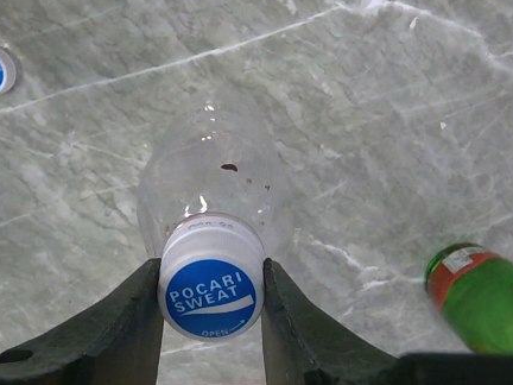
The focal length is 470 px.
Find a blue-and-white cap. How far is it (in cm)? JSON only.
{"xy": [213, 258], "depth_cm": 12.1}
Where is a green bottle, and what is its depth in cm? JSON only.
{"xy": [498, 308], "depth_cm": 30.9}
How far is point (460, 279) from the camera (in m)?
0.342
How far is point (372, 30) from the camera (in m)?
0.313
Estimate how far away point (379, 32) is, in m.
0.314
